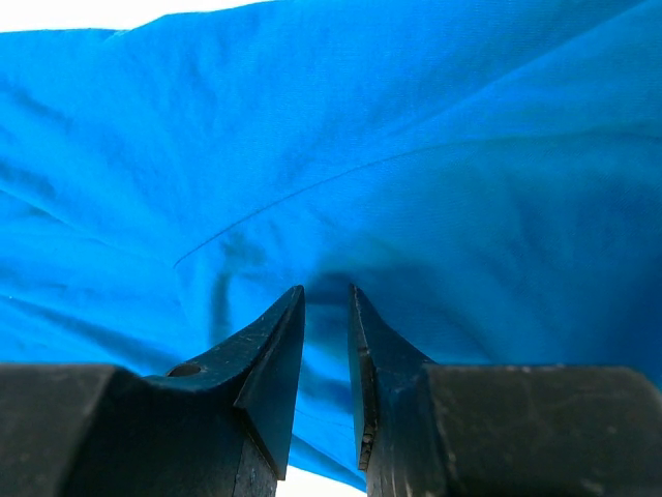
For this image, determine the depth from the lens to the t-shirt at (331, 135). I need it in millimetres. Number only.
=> 130
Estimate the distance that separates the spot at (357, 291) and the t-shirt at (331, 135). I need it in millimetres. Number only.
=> 52
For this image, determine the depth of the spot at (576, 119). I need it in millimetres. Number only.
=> 104
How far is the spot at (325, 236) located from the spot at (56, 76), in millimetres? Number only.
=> 125
